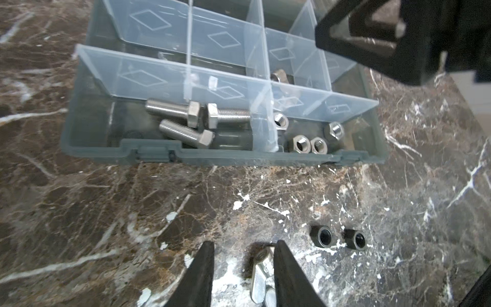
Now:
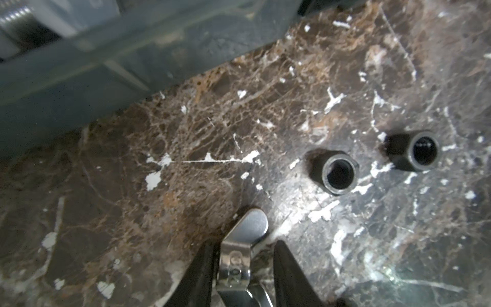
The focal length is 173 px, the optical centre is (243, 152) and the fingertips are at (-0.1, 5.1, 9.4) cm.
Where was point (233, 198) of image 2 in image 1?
[272, 231]
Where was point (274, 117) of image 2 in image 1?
[299, 198]
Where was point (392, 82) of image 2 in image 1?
[349, 204]
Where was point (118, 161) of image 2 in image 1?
[224, 188]
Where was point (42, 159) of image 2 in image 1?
[188, 171]
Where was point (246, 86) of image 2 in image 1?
[290, 179]
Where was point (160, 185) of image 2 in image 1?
[240, 209]
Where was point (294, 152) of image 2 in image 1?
[305, 219]
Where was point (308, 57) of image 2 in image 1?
[317, 178]
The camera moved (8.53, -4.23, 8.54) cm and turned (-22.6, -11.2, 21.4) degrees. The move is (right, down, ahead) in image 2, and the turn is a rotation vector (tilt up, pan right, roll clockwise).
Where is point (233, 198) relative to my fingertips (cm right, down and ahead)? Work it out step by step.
In image 1: (272, 231)
Lens distortion: small
Without the rotation = (272, 231) rotated by (22.6, 11.2, -21.4) degrees = (319, 140)
Parallax in x = 319 - 233 = 86 px
Pixels from centre = 319 - 243 = 76 px
Depth = (focal length * move right - pixels from centre * move ahead) / parallax = (173 * 8.53 - 76 * 8.54) / 86 = (1475.69 - 649.04) / 86 = 826.65 / 86 = 9.6 cm
Right of the camera: about -0.6 cm
Down from the camera: about 2.4 cm
Offset = (right, down, depth) - fingertips = (-0.6, 2.4, 9.6) - (-0.1, 5.1, 9.4) = (-0.5, -2.7, 0.2) cm
Between the fingers? no
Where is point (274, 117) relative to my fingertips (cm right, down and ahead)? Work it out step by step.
In image 1: (299, 198)
Lens distortion: small
Without the rotation = (299, 198) rotated by (22.6, 11.2, -21.4) degrees = (340, 98)
Parallax in x = 340 - 274 = 66 px
Pixels from centre = 340 - 243 = 97 px
Depth = (focal length * move right - pixels from centre * move ahead) / parallax = (173 * 8.53 - 97 * 8.54) / 66 = (1475.69 - 828.38) / 66 = 647.31 / 66 = 9.8 cm
Right of the camera = (x - centre x) * depth / focal length = (274 - 243) * 9.8 / 173 = 1.8 cm
Down from the camera = (y - centre y) * depth / focal length = (117 - 152) * 9.8 / 173 = -2.0 cm
Offset = (right, down, depth) - fingertips = (1.8, -2.0, 9.8) - (-0.1, 5.1, 9.4) = (1.9, -7.1, 0.4) cm
Between the fingers? no
